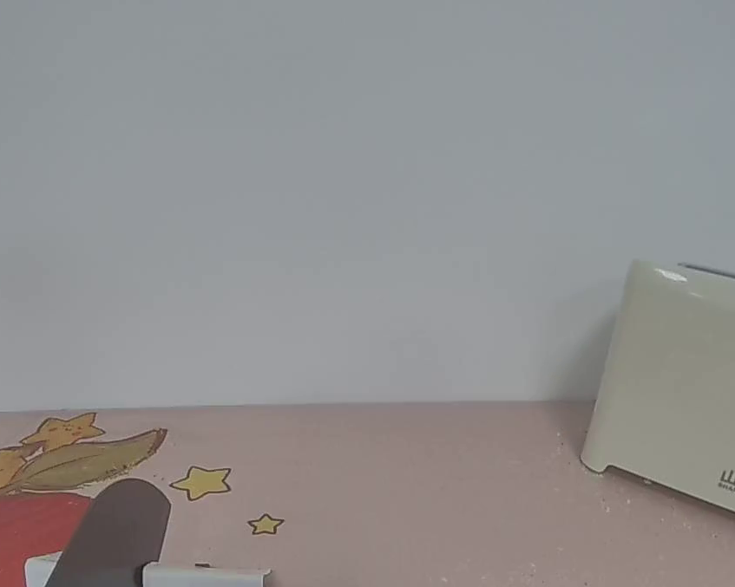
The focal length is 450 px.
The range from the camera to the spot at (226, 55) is 36cm.
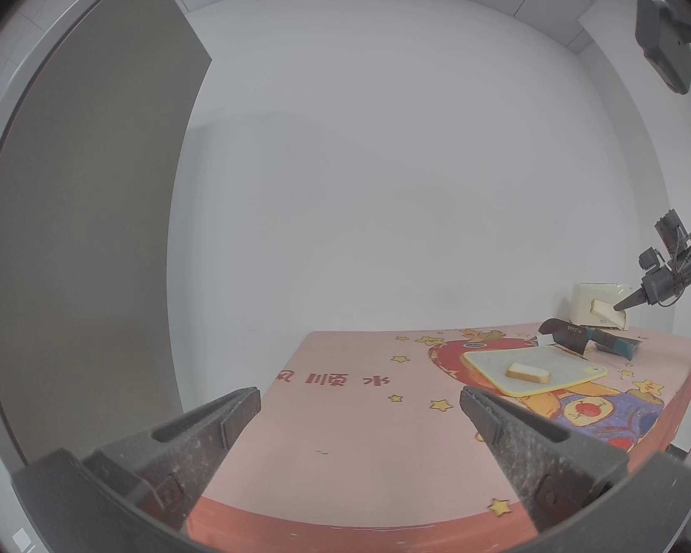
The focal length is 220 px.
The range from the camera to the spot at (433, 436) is 19cm.
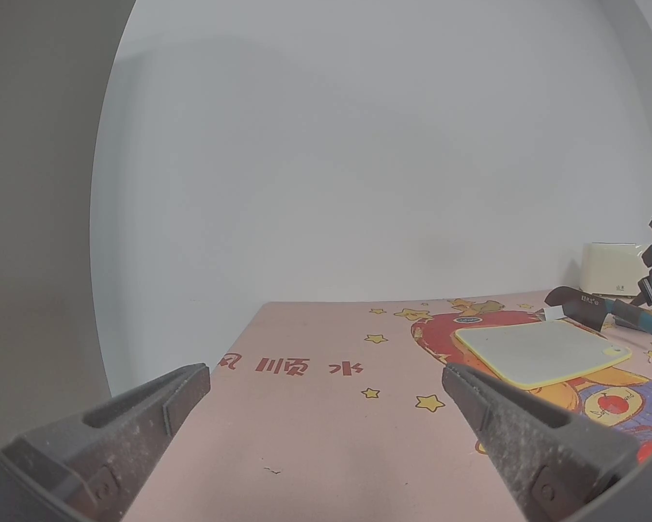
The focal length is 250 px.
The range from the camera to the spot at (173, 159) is 59cm.
